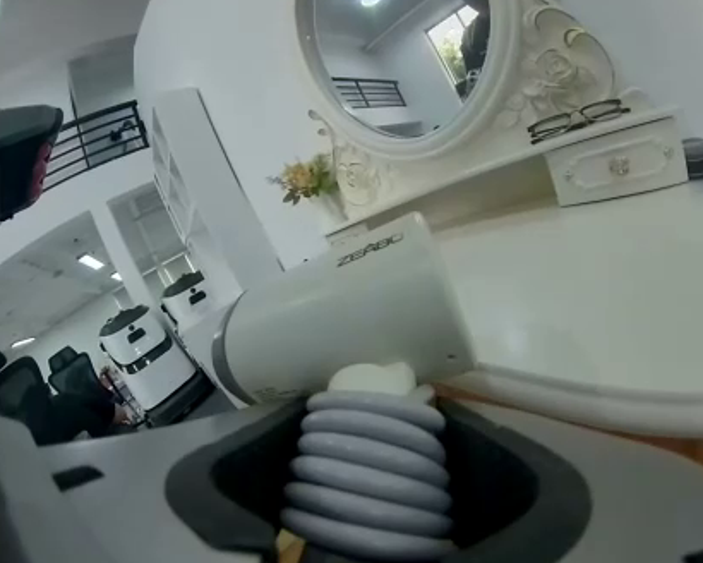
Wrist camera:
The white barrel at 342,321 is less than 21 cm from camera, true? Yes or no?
Yes
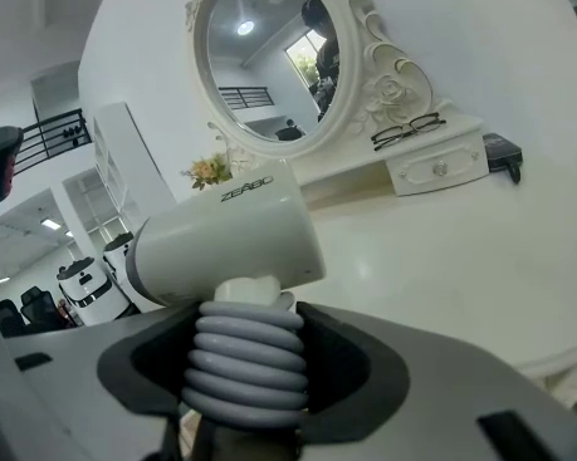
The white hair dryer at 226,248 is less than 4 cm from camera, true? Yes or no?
No
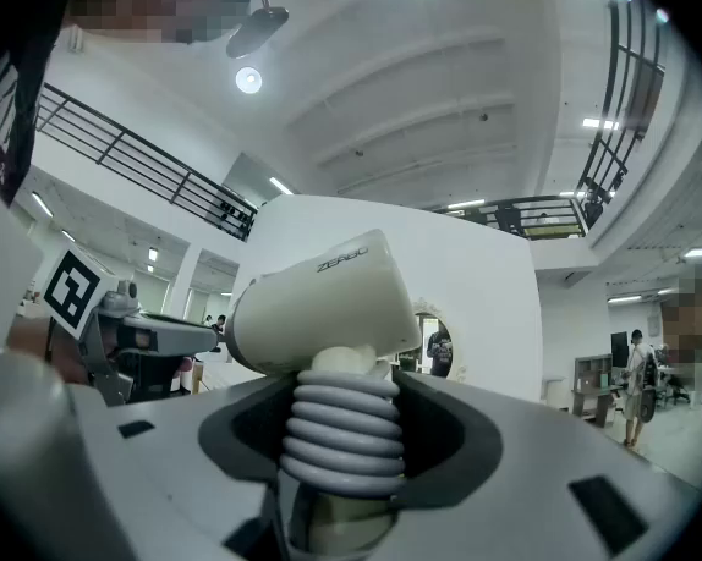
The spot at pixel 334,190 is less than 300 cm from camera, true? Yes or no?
No
